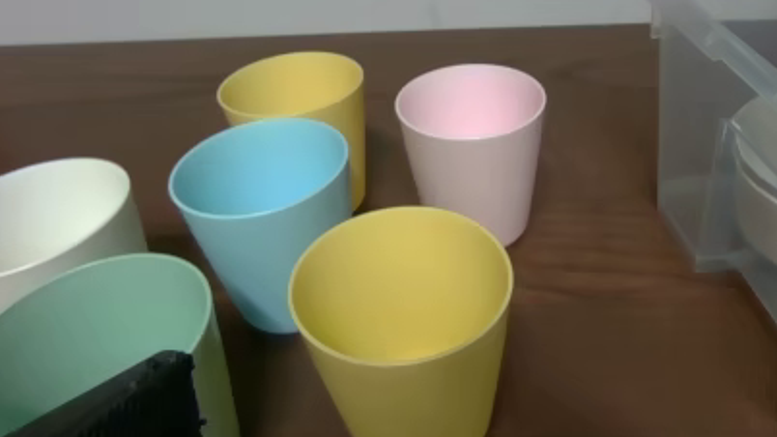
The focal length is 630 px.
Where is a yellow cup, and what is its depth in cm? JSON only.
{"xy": [404, 275], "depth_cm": 25.3}
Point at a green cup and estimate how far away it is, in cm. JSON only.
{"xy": [124, 310], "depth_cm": 23.3}
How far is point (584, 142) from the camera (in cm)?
43.2
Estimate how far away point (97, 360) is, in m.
0.233
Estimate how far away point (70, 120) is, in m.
0.477
